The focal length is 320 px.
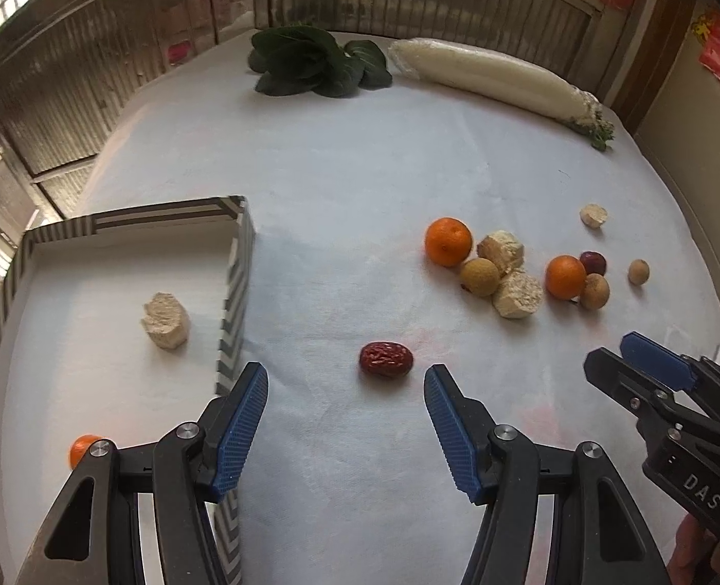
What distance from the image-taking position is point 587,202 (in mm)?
264

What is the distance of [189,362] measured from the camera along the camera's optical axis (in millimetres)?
160

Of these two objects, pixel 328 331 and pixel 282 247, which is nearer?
pixel 328 331

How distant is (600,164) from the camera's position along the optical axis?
0.312 meters

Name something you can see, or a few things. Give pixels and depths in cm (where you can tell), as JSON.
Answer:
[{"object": "striped tray", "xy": [236, 268], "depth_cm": 16.0}, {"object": "red date", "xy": [386, 359], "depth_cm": 15.9}, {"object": "pale chunk", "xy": [166, 321], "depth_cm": 15.2}, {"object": "small orange", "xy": [83, 448]}]

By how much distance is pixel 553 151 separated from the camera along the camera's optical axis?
301 millimetres

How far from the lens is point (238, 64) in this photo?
1.149 feet

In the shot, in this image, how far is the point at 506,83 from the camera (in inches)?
12.18

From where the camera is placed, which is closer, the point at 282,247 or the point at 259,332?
the point at 259,332

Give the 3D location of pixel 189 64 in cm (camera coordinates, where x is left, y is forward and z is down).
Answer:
(26.7, 35.2, -36.7)

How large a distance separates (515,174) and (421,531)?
29.9 centimetres

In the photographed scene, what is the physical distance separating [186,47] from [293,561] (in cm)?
71.5

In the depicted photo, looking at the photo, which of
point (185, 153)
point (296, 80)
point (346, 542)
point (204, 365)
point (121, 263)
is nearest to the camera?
point (346, 542)

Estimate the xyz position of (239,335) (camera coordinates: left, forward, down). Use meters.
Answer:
(0.065, 0.163, 0.023)

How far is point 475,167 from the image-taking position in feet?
0.860

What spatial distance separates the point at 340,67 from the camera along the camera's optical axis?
0.950 ft

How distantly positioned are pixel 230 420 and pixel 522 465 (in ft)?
0.263

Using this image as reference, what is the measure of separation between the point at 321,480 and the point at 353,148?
0.252 m
